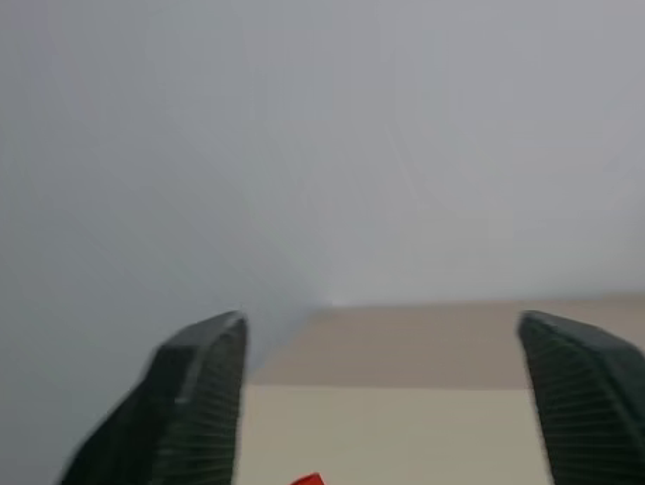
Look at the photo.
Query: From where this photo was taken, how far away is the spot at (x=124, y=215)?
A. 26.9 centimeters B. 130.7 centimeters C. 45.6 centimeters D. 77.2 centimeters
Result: D
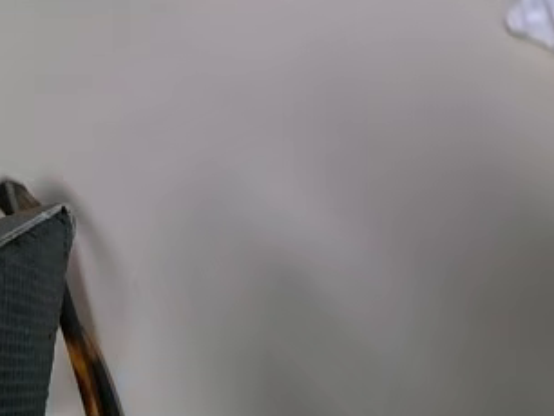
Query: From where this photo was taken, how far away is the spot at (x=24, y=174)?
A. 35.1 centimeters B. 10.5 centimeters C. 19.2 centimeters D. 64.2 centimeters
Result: C
